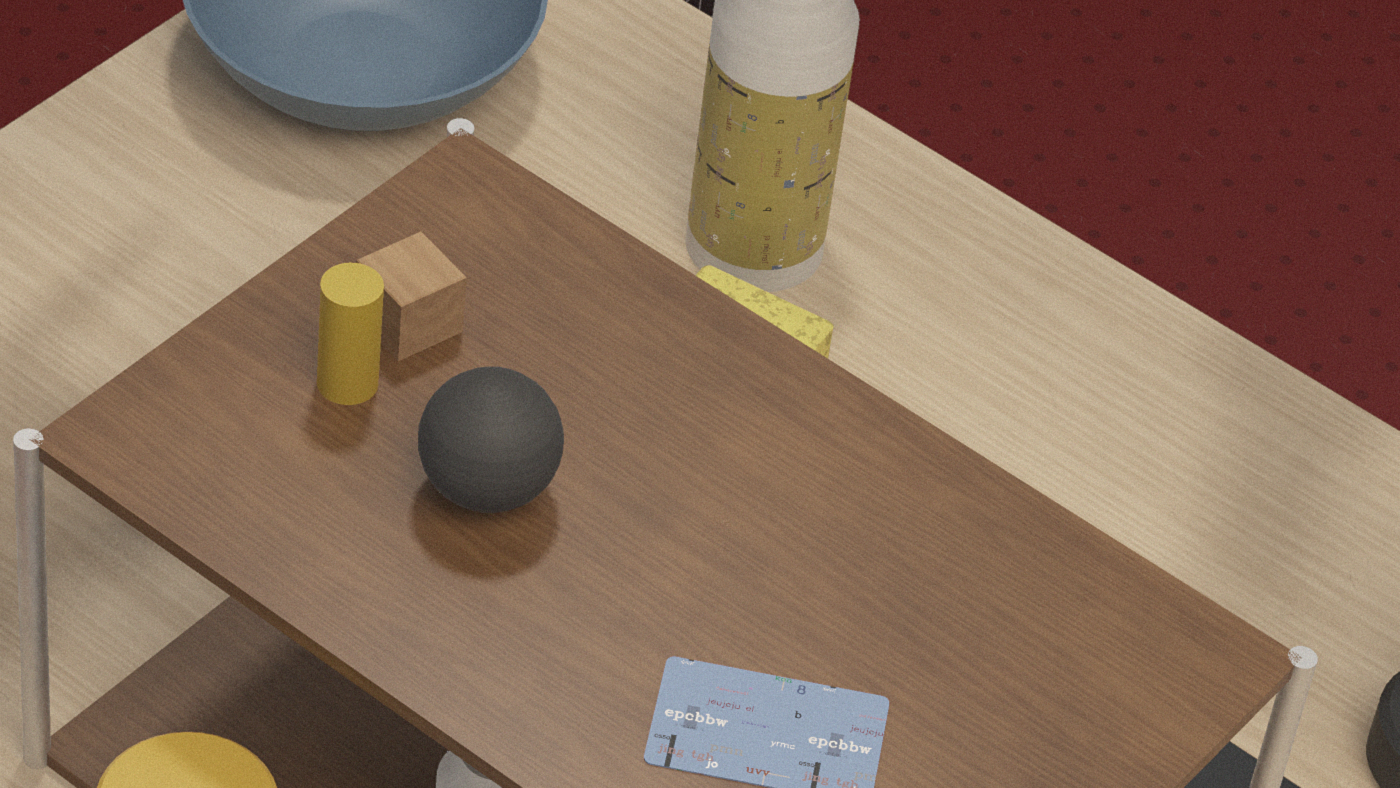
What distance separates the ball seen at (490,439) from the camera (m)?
about 1.61m
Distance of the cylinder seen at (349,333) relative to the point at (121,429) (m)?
about 0.10m
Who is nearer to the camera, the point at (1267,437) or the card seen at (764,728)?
the card seen at (764,728)
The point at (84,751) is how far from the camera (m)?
about 1.79m
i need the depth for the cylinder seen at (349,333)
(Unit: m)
about 1.66m
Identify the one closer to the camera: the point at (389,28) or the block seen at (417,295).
the block seen at (417,295)
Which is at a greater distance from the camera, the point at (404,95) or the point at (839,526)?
the point at (404,95)
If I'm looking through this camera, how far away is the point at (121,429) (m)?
about 1.67m
